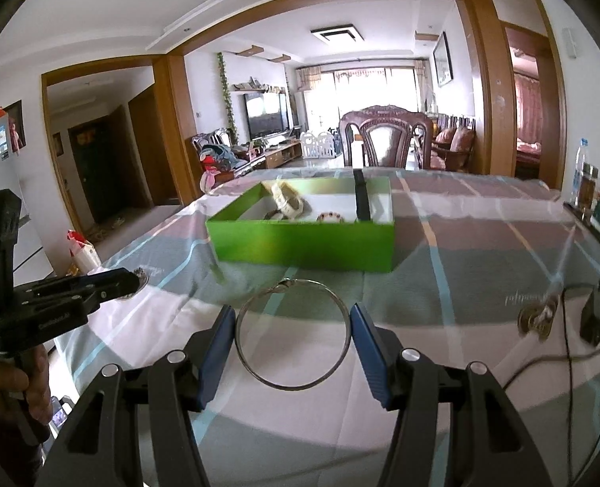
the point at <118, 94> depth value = 2.84 metres.
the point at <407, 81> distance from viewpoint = 4.37 metres.
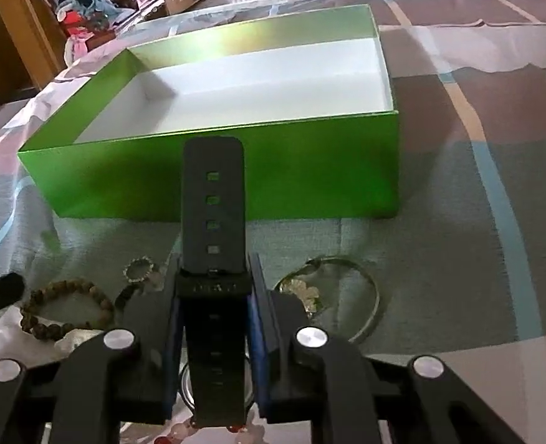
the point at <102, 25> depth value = 2.56 metres.
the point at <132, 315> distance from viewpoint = 0.09 metres.
